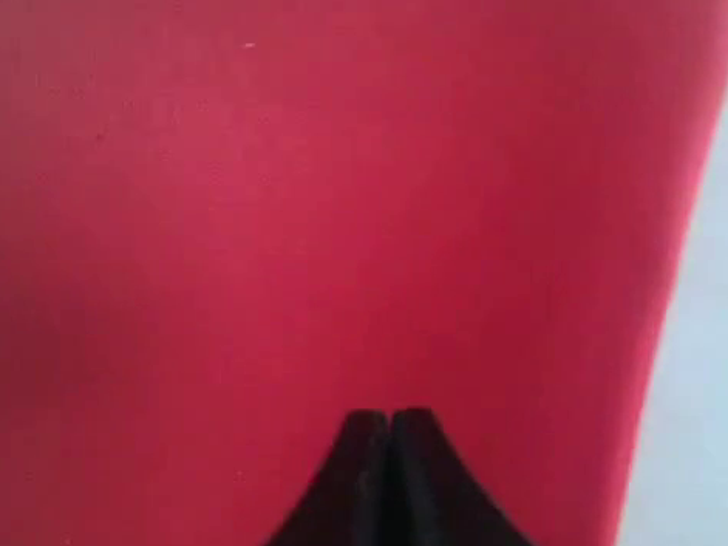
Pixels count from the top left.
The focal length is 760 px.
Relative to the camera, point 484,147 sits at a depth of 6 inches.
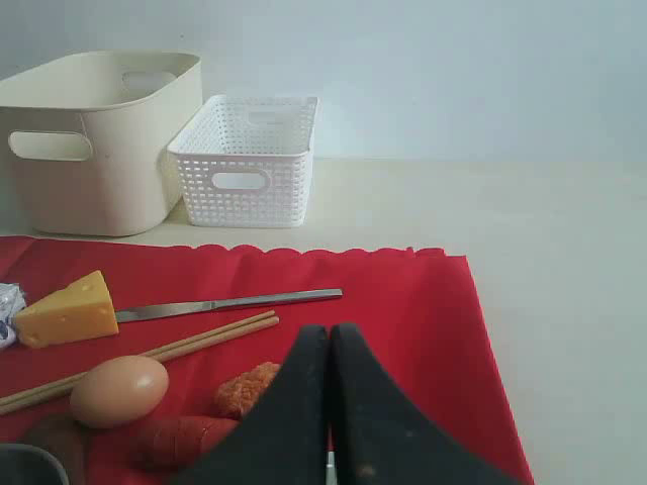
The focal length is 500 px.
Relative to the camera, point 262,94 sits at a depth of 27 inches.
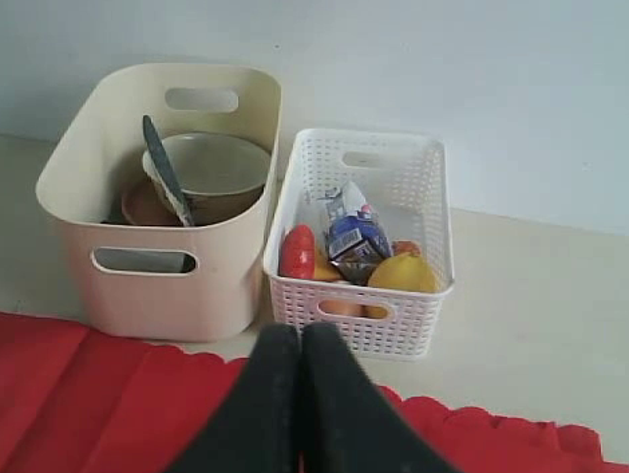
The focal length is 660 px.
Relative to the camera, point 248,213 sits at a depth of 19 inches.
